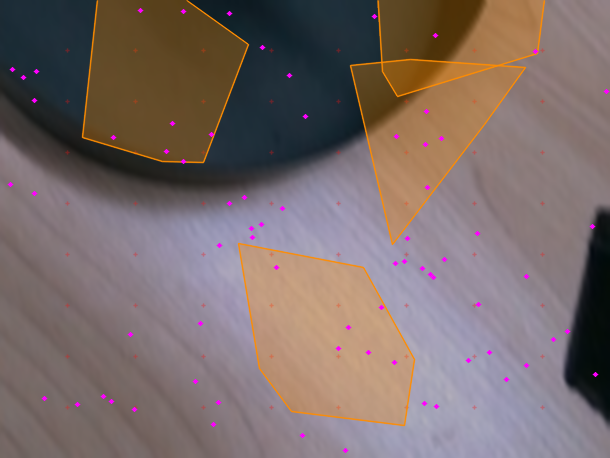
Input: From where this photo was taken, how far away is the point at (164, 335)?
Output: 211 millimeters
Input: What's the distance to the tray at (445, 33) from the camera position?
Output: 238 millimeters
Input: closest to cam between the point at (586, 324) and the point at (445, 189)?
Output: the point at (586, 324)
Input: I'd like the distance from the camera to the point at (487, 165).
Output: 246 millimeters
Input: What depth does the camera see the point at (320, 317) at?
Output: 224 millimeters
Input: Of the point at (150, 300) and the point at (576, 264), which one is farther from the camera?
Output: the point at (576, 264)
